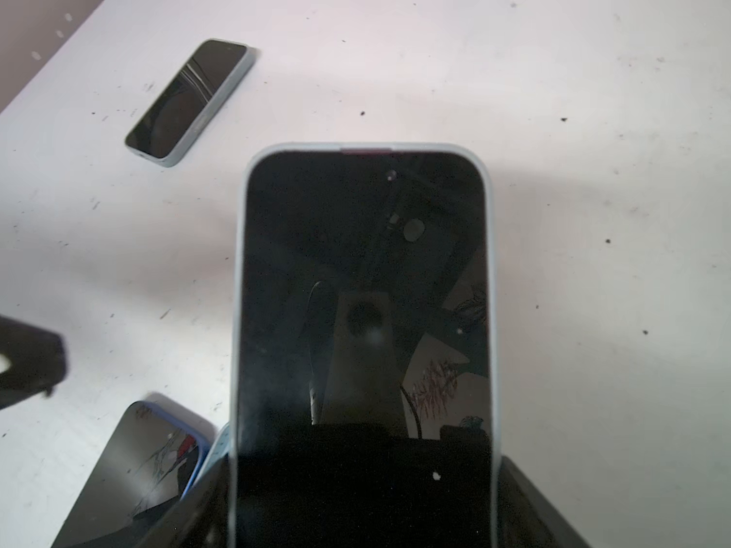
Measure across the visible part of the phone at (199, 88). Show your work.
Actual size ≈ 14.9 cm
Edges: (145, 158), (235, 43)
Size in pixels = √((235 − 145)² + (158 − 43)²) = 146 px
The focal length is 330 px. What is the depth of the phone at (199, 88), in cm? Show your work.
Distance from the camera = focal length × actual size / size in pixels = 330 × 14.9 / 146 = 33.7 cm
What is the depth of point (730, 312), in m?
0.171
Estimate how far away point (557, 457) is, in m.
0.165
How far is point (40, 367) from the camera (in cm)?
10.3
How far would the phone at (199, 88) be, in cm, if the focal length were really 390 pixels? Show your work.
Distance from the camera = focal length × actual size / size in pixels = 390 × 14.9 / 146 = 39.8 cm
